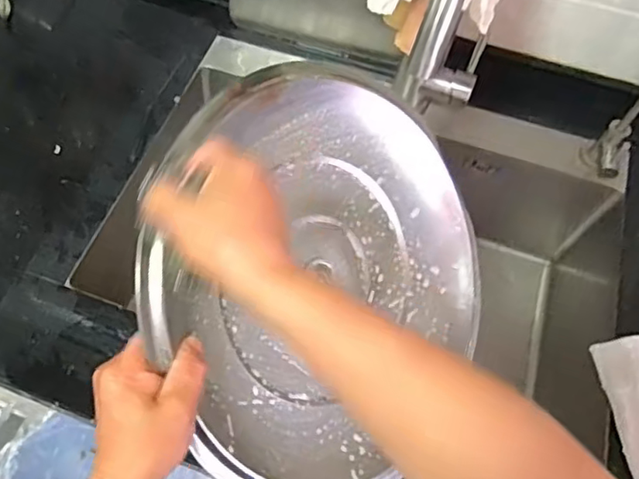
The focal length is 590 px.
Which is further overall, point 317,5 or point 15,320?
point 317,5

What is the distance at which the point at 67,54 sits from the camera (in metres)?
0.79

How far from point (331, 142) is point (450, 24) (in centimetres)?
13.3

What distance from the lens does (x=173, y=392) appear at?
35.4 centimetres

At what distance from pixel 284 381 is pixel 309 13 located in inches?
19.69

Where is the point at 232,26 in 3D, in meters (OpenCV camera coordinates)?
(-0.121, -0.293, 0.791)

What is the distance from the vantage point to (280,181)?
1.540 ft

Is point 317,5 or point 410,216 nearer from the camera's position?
point 410,216

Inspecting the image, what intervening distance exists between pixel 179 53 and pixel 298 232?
1.367 ft

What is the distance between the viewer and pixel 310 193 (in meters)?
0.49

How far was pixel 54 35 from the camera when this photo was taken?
0.81m

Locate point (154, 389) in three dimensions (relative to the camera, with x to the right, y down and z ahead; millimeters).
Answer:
(-101, 90, 355)

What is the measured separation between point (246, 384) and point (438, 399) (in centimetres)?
18.1

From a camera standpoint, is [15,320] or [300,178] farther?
[15,320]

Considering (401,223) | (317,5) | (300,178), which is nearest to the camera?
(300,178)

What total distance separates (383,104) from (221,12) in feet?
1.28

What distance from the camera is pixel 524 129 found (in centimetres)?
77.6

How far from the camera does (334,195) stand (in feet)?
1.67

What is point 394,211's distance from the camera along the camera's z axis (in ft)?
1.80

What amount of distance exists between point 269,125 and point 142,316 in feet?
0.58

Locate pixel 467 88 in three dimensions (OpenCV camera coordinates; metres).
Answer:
(0.167, -0.176, 0.700)

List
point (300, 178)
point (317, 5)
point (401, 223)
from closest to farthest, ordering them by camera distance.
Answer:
point (300, 178), point (401, 223), point (317, 5)

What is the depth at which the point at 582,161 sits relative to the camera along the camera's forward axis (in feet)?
2.45
